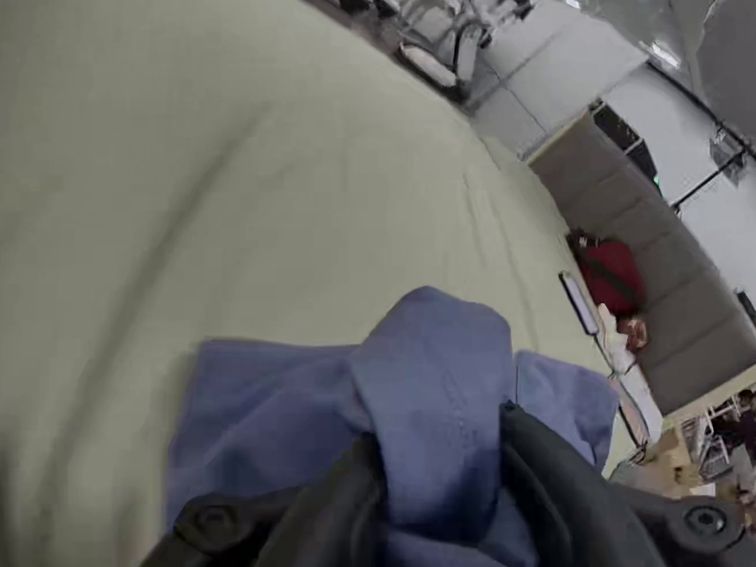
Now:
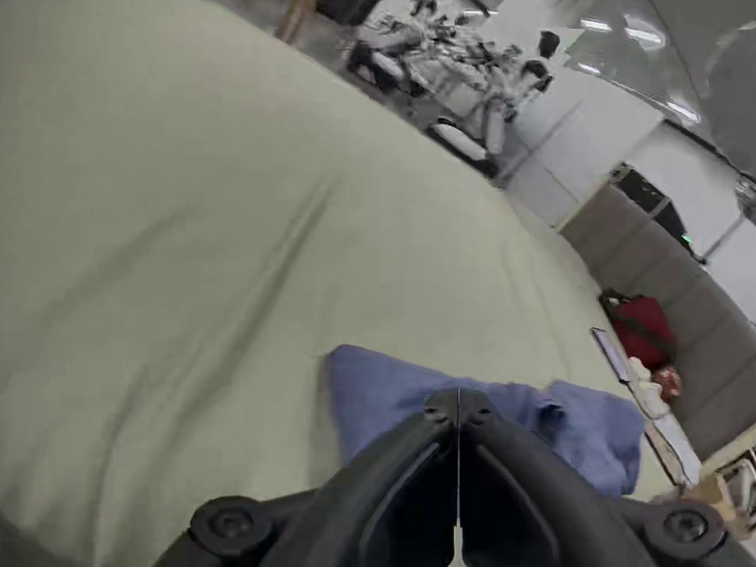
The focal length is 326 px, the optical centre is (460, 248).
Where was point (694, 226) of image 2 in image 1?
[665, 169]
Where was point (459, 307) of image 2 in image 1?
[404, 257]
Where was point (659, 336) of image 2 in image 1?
[628, 282]
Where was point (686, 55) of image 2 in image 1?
[675, 1]
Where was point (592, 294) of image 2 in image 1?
[561, 234]
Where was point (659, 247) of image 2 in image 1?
[634, 192]
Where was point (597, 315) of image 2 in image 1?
[565, 258]
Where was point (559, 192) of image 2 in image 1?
[529, 123]
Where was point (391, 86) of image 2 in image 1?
[359, 7]
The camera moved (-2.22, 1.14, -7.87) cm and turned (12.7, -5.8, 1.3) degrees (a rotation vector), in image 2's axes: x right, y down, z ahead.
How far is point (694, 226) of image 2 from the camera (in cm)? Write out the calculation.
Same point in image 1: (665, 169)
Lens distortion: too large to triangulate
Estimated depth ≈ 583.8 cm
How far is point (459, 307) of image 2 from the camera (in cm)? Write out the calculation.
Same point in image 1: (404, 257)
Lens distortion: small
Without the rotation = (404, 257) rotated by (-12.7, 5.8, -1.3) degrees = (437, 331)
Disparity in y = 331 - 307 = 24 px
Pixels from centre = 331 - 248 = 83 px
Depth = (focal length · move down - pixels from centre · move ahead) / disparity = (326 · 1.14 - 83 · (-7.87)) / 24 = (371.64 - (-653.21)) / 24 = 1024.85 / 24 = 42.7 cm
